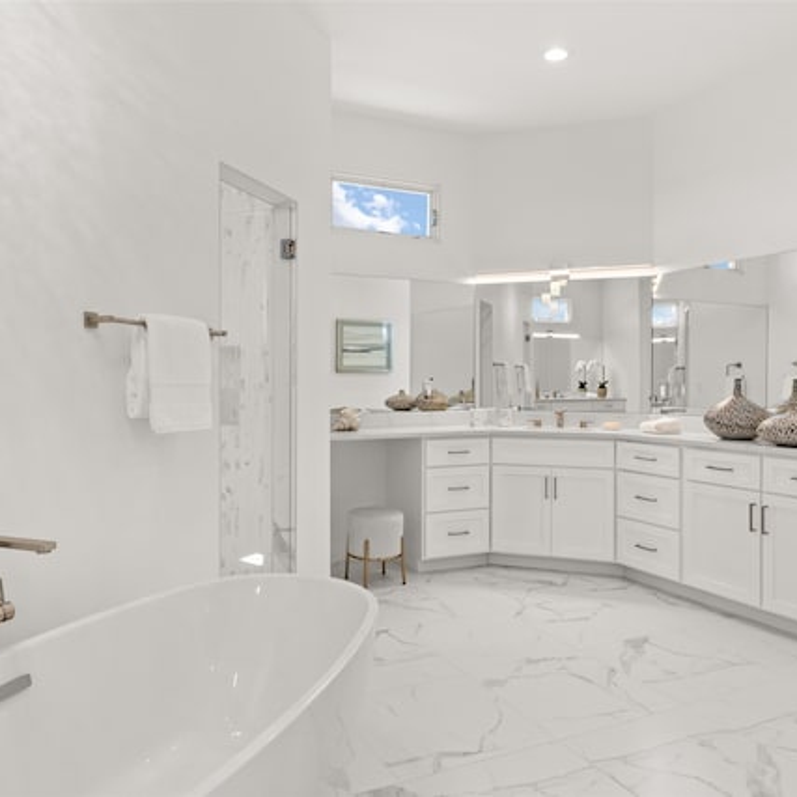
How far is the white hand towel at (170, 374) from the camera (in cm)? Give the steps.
Endpoints: (169, 315), (169, 433)
Physical span ≈ 38.0 cm
Span in the image = 433 - 315 = 118 px
Focal length ≈ 740 px
Depth = focal length * physical span / span in the image = 740 * 38.0 / 118 = 238.3 cm
